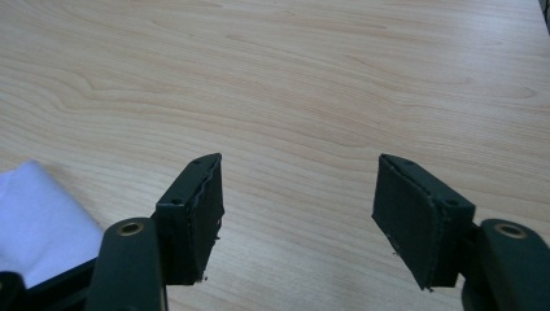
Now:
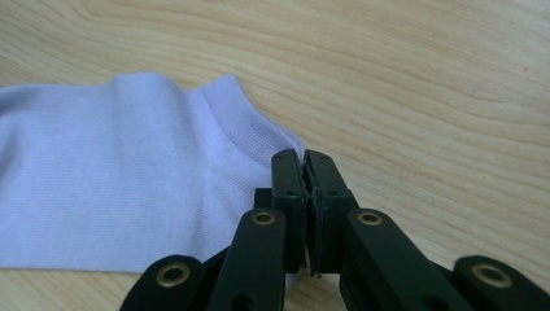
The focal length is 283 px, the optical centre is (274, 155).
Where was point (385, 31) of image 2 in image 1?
[285, 105]
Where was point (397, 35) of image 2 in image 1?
[293, 107]
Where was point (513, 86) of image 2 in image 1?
[370, 135]
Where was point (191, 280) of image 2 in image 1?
on the gripper
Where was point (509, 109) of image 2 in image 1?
[367, 151]
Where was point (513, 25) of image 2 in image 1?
[371, 95]
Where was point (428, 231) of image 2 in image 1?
[308, 241]
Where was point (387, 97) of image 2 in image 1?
[283, 151]
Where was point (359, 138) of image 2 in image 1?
[262, 180]
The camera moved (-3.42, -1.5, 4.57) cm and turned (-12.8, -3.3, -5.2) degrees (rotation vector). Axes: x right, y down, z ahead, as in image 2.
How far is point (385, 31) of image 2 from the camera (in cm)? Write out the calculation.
Match in image 1: (285, 105)
Lens distortion: small
With the camera's turn undone = (285, 105) rotated by (12.8, 3.3, 5.2) degrees = (311, 38)
Disparity in x = 311 - 385 = -74 px
Pixels from centre = 311 - 274 = 37 px
Depth = (focal length * move right - pixels from centre * move ahead) / disparity = (283 * (-3.42) - 37 * 4.57) / (-74) = (-967.86 - 169.09) / (-74) = -1136.95 / (-74) = 15.4 cm
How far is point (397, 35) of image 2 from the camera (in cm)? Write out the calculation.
Match in image 1: (293, 107)
Lens distortion: small
With the camera's turn undone = (293, 107) rotated by (12.8, 3.3, 5.2) degrees = (319, 41)
Disparity in x = 319 - 397 = -78 px
Pixels from centre = 319 - 274 = 45 px
Depth = (focal length * move right - pixels from centre * move ahead) / disparity = (283 * (-3.42) - 45 * 4.57) / (-78) = (-967.86 - 205.65) / (-78) = -1173.51 / (-78) = 15.0 cm
